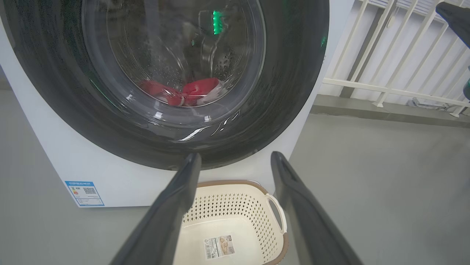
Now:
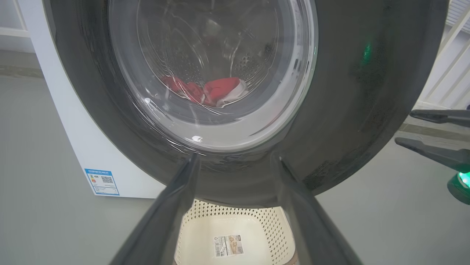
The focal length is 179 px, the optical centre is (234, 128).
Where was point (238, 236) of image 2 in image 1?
[228, 236]
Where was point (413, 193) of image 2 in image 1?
[399, 178]
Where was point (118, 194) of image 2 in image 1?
[103, 204]
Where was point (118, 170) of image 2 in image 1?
[101, 179]
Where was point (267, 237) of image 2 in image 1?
[257, 234]
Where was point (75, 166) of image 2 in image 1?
[57, 179]
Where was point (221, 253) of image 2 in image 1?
[212, 255]
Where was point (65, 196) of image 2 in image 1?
[48, 211]
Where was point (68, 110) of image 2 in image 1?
[40, 122]
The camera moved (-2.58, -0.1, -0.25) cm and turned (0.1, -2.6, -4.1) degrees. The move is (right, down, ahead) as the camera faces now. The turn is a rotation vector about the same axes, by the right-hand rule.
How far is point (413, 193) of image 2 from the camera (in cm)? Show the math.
In image 1: (399, 178)
Lens distortion: too large to triangulate
Depth by eye ~ 77.2 cm
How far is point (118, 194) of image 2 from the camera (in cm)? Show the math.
In image 1: (103, 204)
Lens distortion: small
With the camera's turn undone = (103, 204) rotated by (-0.1, 2.6, 4.1) degrees = (110, 193)
Disparity in x = 110 - 118 = -8 px, too small to triangulate
Depth by eye ~ 51.0 cm
